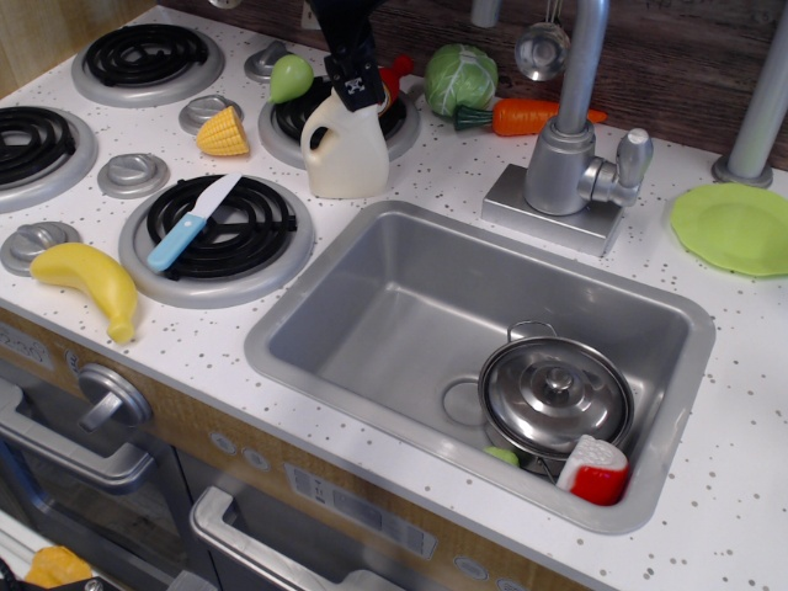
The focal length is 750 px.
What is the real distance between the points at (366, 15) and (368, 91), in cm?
5.3
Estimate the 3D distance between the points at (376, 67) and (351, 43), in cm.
2.7
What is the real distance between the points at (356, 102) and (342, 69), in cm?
4.1
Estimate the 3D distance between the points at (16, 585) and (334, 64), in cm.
31.7
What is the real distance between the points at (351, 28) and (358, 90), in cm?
4.9
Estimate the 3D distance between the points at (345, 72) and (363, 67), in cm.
1.2
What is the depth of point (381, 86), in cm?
47.0
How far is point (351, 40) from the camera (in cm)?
43.1
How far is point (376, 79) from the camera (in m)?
0.459
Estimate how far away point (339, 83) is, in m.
0.457
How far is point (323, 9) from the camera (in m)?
0.440
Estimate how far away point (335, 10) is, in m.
0.442
